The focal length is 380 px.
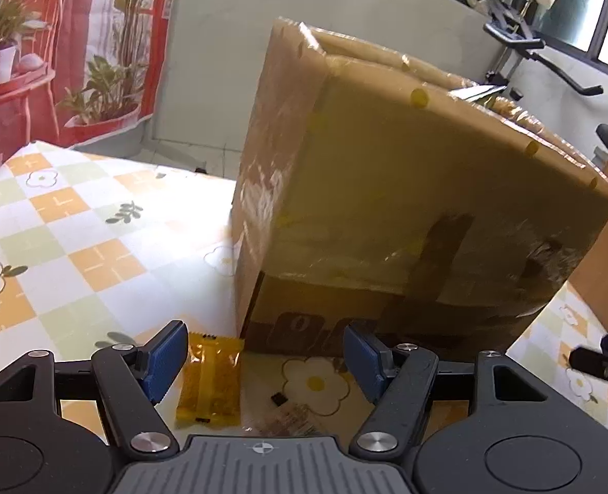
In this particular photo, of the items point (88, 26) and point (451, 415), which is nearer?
point (451, 415)

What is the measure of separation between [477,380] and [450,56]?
1.82m

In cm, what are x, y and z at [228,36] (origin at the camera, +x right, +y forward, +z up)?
(-28.9, 137.2, 85.9)

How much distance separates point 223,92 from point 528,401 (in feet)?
5.41

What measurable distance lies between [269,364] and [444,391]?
0.21 m

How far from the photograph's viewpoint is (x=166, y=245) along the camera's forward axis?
0.35 metres

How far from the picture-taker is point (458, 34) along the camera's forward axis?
1.46m

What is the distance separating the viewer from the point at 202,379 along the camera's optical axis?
9.67 inches

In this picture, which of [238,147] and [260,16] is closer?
[260,16]

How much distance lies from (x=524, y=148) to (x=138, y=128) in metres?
1.40

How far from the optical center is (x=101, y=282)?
0.958ft

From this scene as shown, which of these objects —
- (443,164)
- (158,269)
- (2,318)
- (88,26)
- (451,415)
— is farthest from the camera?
(88,26)

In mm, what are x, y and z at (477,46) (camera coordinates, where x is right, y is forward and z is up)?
(843, 1496, 930)

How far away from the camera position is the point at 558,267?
288 mm

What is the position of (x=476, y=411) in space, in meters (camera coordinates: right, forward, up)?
(0.036, 0.068, -0.034)

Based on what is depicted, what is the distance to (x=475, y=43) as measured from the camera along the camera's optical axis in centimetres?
148.8

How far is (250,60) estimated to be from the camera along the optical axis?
1.45 metres

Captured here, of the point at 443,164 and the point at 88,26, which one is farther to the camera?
the point at 88,26

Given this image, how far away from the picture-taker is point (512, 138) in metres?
0.20

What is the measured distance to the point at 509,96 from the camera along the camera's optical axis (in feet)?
3.96

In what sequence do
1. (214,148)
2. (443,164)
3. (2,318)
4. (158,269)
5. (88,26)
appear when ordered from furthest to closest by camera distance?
1. (214,148)
2. (88,26)
3. (158,269)
4. (2,318)
5. (443,164)

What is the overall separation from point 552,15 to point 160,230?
201.8 cm

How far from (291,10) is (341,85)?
146.9cm
